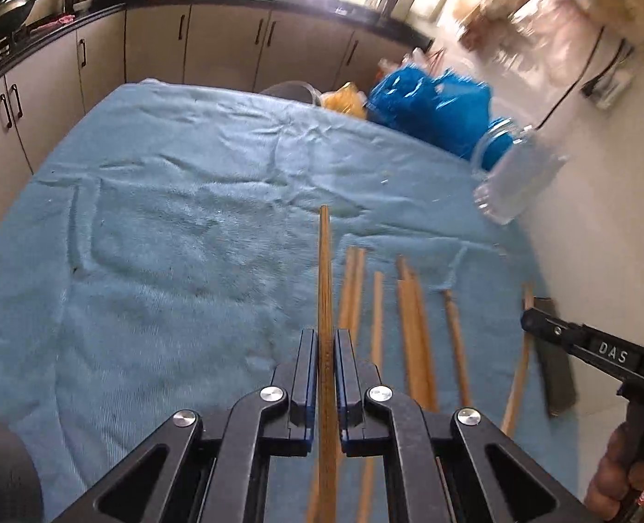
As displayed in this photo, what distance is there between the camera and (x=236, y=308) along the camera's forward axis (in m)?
0.19

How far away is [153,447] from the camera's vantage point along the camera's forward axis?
0.05m

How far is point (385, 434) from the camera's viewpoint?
6.8 cm

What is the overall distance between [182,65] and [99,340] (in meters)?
1.41

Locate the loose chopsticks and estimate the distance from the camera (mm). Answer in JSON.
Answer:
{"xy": [410, 324], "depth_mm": 227}

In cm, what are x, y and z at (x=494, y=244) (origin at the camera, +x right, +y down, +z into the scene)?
(23.9, -2.4, 34.2)

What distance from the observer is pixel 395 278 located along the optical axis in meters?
0.25

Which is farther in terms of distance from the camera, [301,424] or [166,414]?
[166,414]

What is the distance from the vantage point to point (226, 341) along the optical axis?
179mm

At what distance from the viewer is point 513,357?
248 millimetres

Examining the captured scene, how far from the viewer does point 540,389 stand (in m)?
0.23

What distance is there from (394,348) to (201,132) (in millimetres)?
305

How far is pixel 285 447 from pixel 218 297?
0.14 metres

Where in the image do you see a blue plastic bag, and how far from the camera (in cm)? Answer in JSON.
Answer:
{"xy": [425, 106], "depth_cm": 55.0}

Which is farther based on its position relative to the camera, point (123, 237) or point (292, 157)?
point (292, 157)

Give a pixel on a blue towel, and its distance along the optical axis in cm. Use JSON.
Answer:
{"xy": [166, 241], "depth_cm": 20.3}

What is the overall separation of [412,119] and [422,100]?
5.2 cm

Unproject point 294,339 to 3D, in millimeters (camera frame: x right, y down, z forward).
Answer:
(-19, 55, 195)

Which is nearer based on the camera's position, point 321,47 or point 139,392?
point 139,392

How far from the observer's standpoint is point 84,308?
0.496 ft
